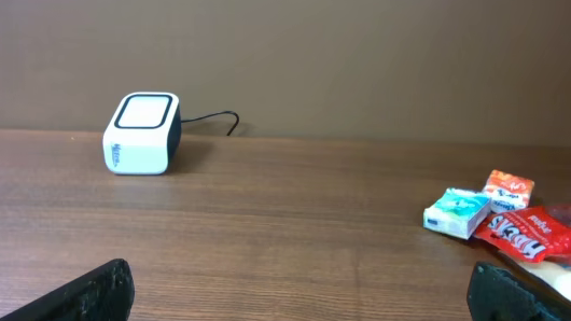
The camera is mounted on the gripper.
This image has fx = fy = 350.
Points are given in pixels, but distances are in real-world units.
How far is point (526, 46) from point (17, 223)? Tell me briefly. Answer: Close to 76.5 cm.
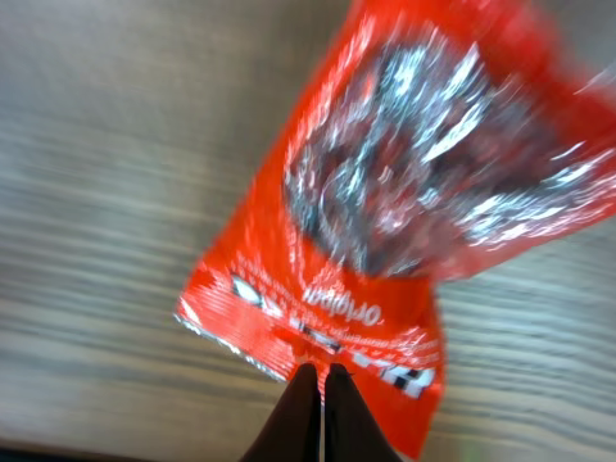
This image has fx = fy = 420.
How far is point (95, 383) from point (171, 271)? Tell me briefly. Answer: Close to 9.5 cm.
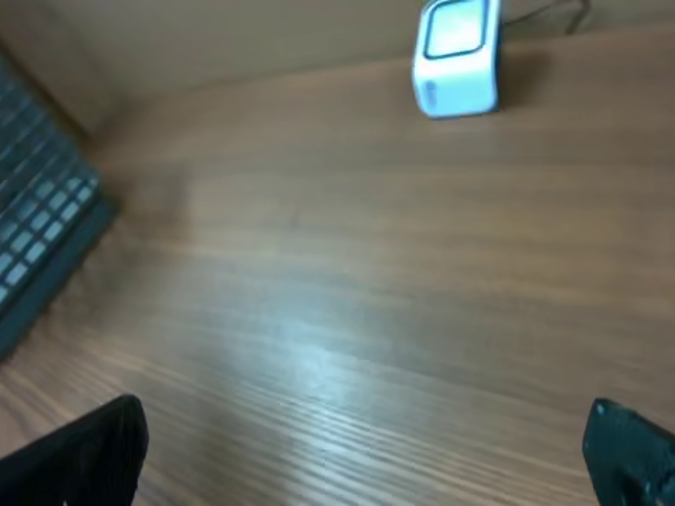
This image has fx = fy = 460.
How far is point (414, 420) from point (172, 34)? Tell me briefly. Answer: Close to 80.2 cm.
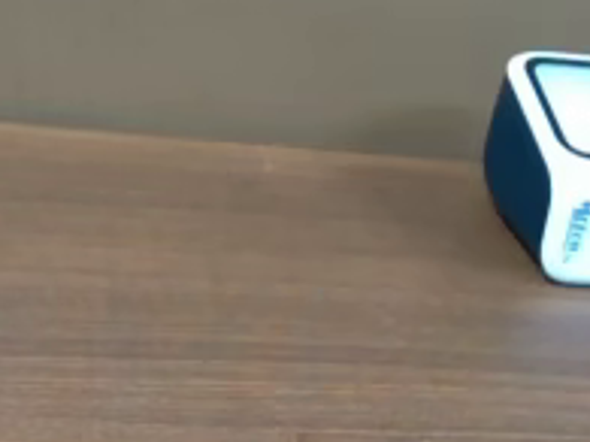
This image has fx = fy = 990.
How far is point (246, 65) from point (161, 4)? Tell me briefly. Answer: Close to 6.6 cm.
